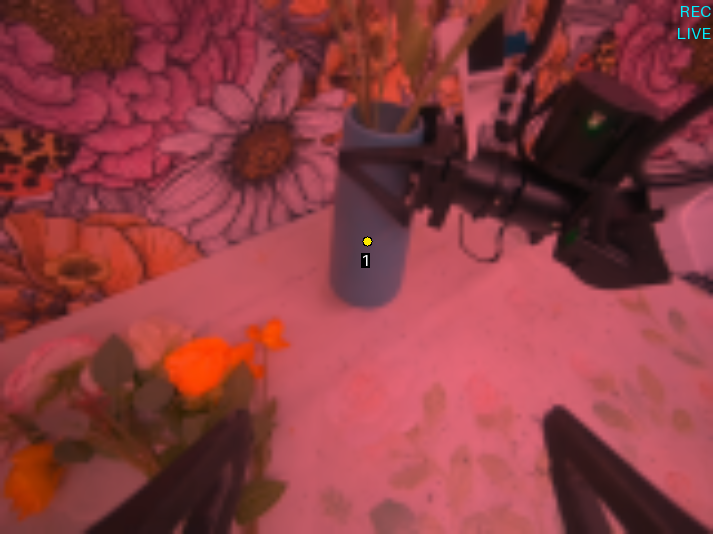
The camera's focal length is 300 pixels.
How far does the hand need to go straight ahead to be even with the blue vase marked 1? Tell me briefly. Still 21.8cm.
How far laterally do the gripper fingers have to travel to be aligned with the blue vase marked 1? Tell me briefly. That's 3.0cm left.
